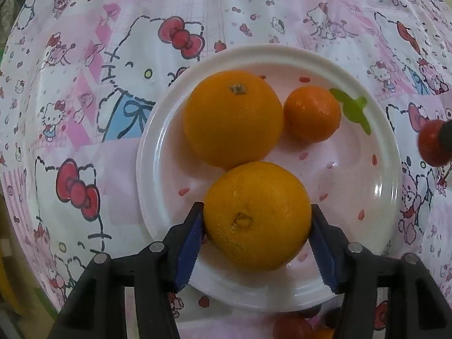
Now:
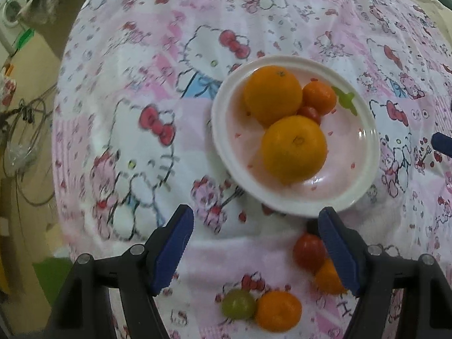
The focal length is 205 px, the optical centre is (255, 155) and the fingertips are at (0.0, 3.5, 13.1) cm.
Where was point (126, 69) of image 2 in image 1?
[42, 108]
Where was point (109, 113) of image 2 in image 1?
[32, 173]
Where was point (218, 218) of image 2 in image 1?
[173, 304]
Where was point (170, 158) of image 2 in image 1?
[99, 237]
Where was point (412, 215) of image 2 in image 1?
[429, 258]
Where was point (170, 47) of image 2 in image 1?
[93, 60]
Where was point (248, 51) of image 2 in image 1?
[201, 44]
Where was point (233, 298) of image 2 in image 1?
out of view
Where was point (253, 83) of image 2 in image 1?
[196, 107]
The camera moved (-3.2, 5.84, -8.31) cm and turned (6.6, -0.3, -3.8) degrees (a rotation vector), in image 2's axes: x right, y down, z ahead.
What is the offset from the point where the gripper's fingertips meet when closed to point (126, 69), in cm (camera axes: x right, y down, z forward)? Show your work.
Match in image 1: (42, 108)
Lens distortion: too large to triangulate
Depth ~ 18.7 cm
Right of the camera ~ -14.9 cm
Down from the camera ~ -10.0 cm
Offset = (right, down, depth) - fingertips = (-14.9, -10.0, 18.7) - (0.0, 3.5, 13.1) = (-14.9, -13.5, 5.6) cm
Between the fingers? no
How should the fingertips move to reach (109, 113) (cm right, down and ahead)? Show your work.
Match in image 1: (32, 173)
Lens distortion: too large to triangulate
Depth ~ 17.4 cm
Right of the camera ~ -15.6 cm
Down from the camera ~ -4.5 cm
Offset = (right, down, depth) - fingertips = (-15.6, -4.5, 17.4) - (0.0, 3.5, 13.1) = (-15.6, -8.0, 4.3) cm
Between the fingers? no
